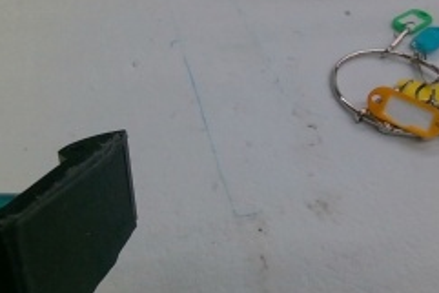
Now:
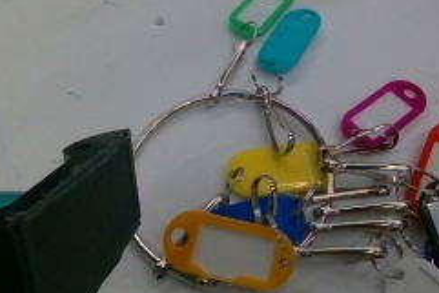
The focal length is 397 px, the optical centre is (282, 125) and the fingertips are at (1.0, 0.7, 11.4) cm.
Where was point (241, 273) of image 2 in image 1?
[411, 124]
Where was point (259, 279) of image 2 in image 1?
[422, 129]
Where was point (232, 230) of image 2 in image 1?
[409, 102]
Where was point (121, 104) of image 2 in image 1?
[326, 43]
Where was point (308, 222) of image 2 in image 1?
out of view
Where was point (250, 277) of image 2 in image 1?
[416, 127]
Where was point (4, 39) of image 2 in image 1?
out of view
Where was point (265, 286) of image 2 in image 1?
[425, 134]
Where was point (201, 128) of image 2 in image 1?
[376, 66]
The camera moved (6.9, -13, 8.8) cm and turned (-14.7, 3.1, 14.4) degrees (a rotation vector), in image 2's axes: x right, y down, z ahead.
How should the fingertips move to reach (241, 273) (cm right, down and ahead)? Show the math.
Same point in image 1: (411, 124)
Lens distortion: small
With the camera's turn undone = (411, 124) rotated by (14.7, -3.1, -14.4) degrees = (375, -9)
Disparity in y = -9 - 273 = -282 px
Pixels from centre = -9 - 125 = -134 px
Depth = (focal length * move down - pixels from centre * move ahead) / disparity = (397 * (-13) - (-134) * 8.8) / (-282) = (-5161 - (-1179.2)) / (-282) = -3981.8 / (-282) = 14.1 cm
Right of the camera = (x - centre x) * depth / focal length = (241 - 282) * 14.1 / 397 = -1.5 cm
Down from the camera = (y - centre y) * depth / focal length = (273 - 125) * 14.1 / 397 = 5.3 cm
Offset = (right, down, depth) - fingertips = (-1.5, 5.3, 14.1) - (1.0, 0.7, 11.4) = (-2.5, 4.6, 2.7) cm
Is that point where the fingertips would close? no
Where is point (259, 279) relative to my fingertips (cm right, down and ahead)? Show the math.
Same point in image 1: (422, 129)
Lens distortion: small
With the camera's turn undone = (422, 129) rotated by (14.7, -3.1, -14.4) degrees = (387, -7)
Disparity in y = -7 - 279 = -286 px
Pixels from centre = -7 - 125 = -132 px
Depth = (focal length * move down - pixels from centre * move ahead) / disparity = (397 * (-13) - (-132) * 8.8) / (-286) = (-5161 - (-1161.6)) / (-286) = -3999.4 / (-286) = 14.0 cm
Right of the camera = (x - centre x) * depth / focal length = (259 - 282) * 14.0 / 397 = -0.8 cm
Down from the camera = (y - centre y) * depth / focal length = (279 - 125) * 14.0 / 397 = 5.4 cm
Offset = (right, down, depth) - fingertips = (-0.8, 5.4, 14.0) - (1.0, 0.7, 11.4) = (-1.8, 4.7, 2.6) cm
Is that point where the fingertips would close? no
